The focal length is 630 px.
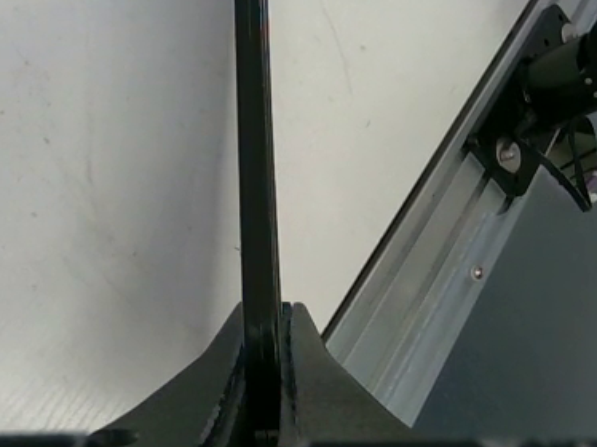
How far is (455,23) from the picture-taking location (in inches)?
20.14

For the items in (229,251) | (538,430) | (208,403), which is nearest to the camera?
(208,403)

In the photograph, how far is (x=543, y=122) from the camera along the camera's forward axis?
1.722 feet

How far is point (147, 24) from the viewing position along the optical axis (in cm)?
36.6

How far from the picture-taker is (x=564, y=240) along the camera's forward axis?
1.769ft

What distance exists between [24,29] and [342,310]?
0.244 meters

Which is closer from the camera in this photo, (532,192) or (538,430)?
(538,430)

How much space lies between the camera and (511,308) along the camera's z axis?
0.490 metres

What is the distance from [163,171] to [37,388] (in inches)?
5.19

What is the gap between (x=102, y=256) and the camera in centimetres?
32.7

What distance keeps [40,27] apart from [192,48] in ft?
0.281

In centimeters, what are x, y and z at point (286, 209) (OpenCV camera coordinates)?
(-0.8, -0.8, 39.3)

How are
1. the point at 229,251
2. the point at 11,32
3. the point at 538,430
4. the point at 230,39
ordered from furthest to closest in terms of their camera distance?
1. the point at 538,430
2. the point at 230,39
3. the point at 229,251
4. the point at 11,32

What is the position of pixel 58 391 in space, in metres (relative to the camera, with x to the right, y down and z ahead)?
(-0.118, 0.082, 0.304)

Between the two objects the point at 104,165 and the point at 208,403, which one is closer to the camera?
the point at 208,403

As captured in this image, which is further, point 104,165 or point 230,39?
point 230,39

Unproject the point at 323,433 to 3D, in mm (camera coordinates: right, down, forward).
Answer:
(3, 25, 75)

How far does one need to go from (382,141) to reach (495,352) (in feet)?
0.595

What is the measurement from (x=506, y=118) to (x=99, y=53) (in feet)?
1.053

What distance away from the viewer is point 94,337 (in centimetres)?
31.8

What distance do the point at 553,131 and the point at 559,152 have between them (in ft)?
0.070

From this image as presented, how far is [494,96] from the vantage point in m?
0.514

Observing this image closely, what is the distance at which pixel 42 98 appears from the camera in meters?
0.326
